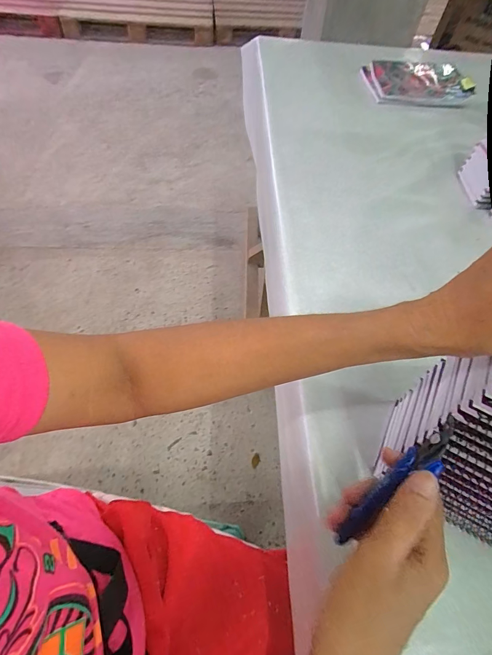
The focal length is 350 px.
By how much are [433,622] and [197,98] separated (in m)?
2.373

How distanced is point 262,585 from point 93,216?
63.26 inches

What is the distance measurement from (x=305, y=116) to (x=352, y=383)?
0.535 meters

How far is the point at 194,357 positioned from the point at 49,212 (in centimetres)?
176.8

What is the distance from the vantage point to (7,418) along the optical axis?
0.200 m

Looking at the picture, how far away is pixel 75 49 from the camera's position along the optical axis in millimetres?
2048

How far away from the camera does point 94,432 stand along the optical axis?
112.0 centimetres

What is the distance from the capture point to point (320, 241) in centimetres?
51.3

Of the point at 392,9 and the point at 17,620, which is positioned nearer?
the point at 17,620

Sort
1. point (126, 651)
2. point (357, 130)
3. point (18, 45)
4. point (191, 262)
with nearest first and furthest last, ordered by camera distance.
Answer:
point (126, 651)
point (357, 130)
point (191, 262)
point (18, 45)

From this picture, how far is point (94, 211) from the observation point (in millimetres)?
1639

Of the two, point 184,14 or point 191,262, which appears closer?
point 191,262

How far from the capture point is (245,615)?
0.434 metres

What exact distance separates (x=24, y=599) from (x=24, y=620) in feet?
0.033

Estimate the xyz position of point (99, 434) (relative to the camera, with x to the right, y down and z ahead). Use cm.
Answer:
(-47.3, 34.6, 111.8)

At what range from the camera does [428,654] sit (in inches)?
10.66

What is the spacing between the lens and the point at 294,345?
23.1 centimetres

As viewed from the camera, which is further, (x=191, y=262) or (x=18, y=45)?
(x=18, y=45)

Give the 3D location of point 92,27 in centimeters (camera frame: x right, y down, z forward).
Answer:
(-92.8, -181.8, 210.1)

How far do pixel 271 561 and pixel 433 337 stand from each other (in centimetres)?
43.4

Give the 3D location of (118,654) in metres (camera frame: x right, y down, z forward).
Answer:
(-0.108, 0.278, 0.295)

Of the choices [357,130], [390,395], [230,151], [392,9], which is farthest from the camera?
[230,151]

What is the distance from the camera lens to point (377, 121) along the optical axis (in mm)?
665
